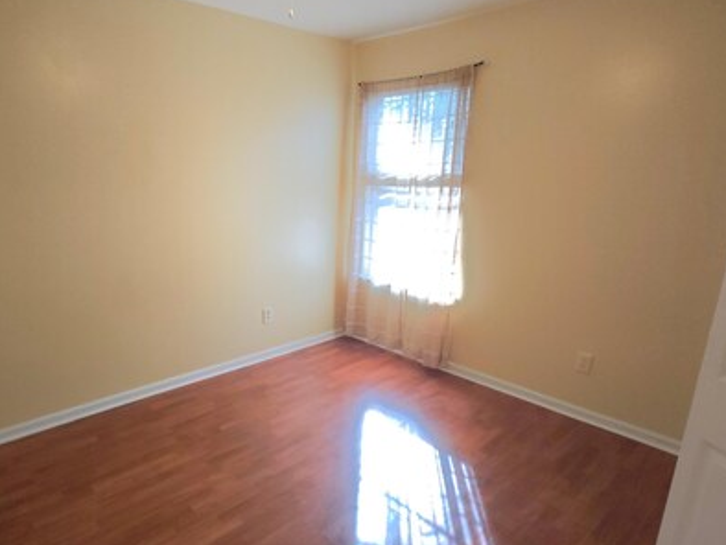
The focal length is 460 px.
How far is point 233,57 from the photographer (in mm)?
3016

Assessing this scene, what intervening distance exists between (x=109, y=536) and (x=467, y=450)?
5.86ft

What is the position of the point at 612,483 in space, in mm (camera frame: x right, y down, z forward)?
(1200, 1042, 2289)

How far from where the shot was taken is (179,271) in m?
2.94

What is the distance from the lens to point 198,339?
10.2 ft

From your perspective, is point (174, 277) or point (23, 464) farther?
point (174, 277)

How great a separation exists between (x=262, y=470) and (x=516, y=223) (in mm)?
2172

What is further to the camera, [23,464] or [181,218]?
[181,218]

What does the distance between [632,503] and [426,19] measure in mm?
3058

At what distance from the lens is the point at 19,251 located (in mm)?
2239

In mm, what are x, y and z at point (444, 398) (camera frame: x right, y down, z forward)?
(530, 865, 3086)

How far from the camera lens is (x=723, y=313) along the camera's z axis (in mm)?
1217

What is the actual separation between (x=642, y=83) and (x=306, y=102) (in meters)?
2.11

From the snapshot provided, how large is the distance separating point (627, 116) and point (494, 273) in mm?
1136

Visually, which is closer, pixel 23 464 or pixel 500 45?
pixel 23 464

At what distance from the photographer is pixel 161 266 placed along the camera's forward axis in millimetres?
2839

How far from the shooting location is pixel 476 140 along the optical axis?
320 cm

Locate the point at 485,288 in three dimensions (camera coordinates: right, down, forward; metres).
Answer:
(0.83, 0.13, 3.28)

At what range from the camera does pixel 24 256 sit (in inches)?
89.1

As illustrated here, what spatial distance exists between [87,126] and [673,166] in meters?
3.08

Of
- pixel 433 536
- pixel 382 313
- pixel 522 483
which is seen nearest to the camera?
pixel 433 536

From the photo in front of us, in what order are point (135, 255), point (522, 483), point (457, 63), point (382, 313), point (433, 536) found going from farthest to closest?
1. point (382, 313)
2. point (457, 63)
3. point (135, 255)
4. point (522, 483)
5. point (433, 536)

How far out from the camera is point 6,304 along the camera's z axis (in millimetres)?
2220
